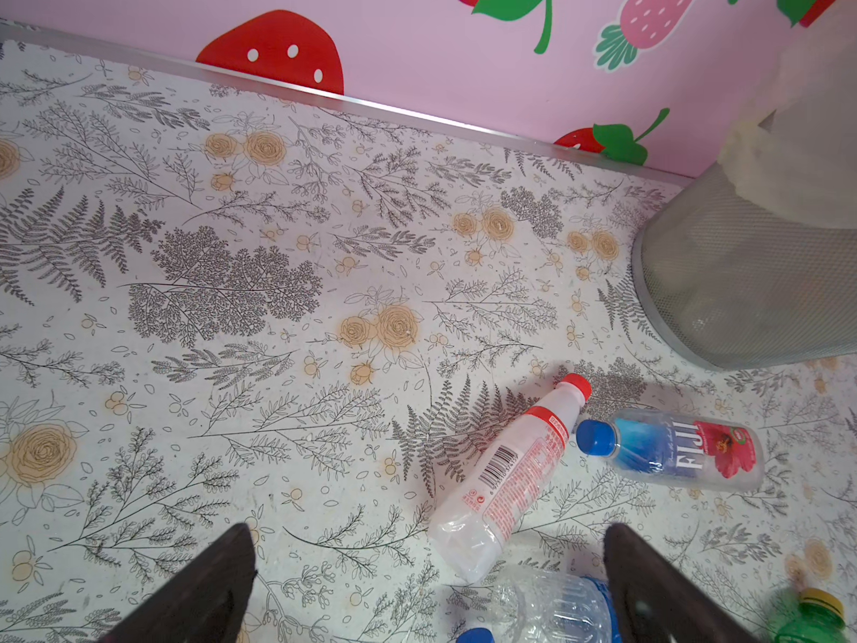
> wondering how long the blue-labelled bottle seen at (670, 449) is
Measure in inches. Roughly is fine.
It's about 7 inches long.
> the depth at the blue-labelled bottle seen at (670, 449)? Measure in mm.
Somewhere near 315 millimetres.
